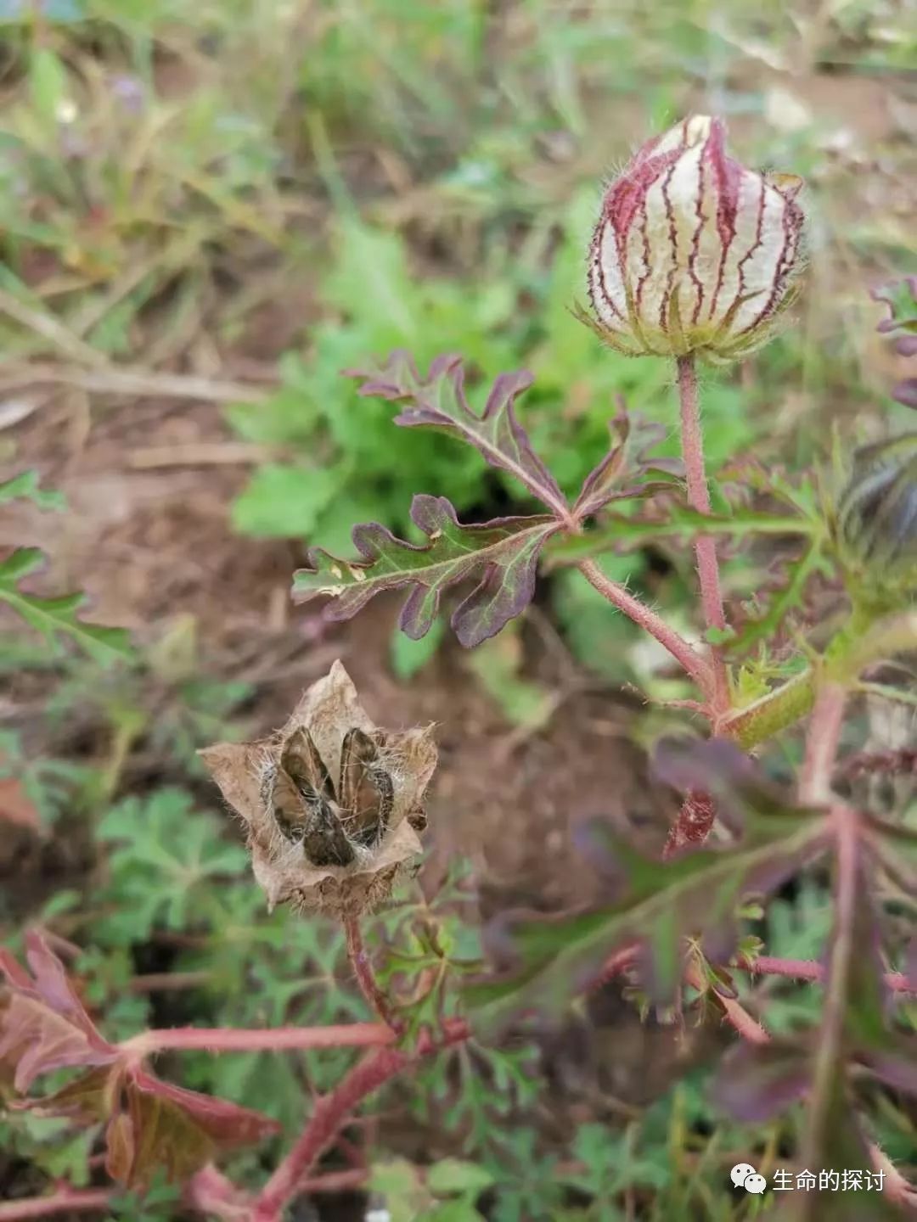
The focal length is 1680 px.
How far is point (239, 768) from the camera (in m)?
0.16
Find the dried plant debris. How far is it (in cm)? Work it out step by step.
Pixel: (328, 800)
Opposite edges: (330, 913), (333, 666)
Apparent size = sqrt((333 - 330)^2 + (913 - 666)^2) = 247 px
Real size: about 2.3 cm
Distance from the camera = focal length * real size / apparent size = 1680 * 2.3 / 247 = 15.6 cm
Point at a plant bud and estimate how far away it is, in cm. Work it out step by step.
Pixel: (694, 249)
Opposite edges: (661, 355), (722, 125)
Apparent size = sqrt((722 - 661)^2 + (355 - 125)^2) = 238 px
Real size: about 2.1 cm
Distance from the camera = focal length * real size / apparent size = 1680 * 2.1 / 238 = 14.8 cm
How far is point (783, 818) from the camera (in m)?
0.13
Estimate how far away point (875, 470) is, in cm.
13.6
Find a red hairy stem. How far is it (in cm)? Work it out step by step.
Pixel: (835, 972)
Opposite edges: (810, 1163), (817, 704)
Apparent size = sqrt((817 - 810)^2 + (1163 - 704)^2) = 459 px
Real size: about 3.4 cm
Distance from the camera = focal length * real size / apparent size = 1680 * 3.4 / 459 = 12.4 cm
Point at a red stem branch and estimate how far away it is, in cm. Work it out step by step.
Pixel: (702, 507)
Opposite edges: (683, 358), (722, 713)
Apparent size = sqrt((722 - 683)^2 + (713 - 358)^2) = 357 px
Real size: about 3.3 cm
Distance from the camera = focal length * real size / apparent size = 1680 * 3.3 / 357 = 15.5 cm
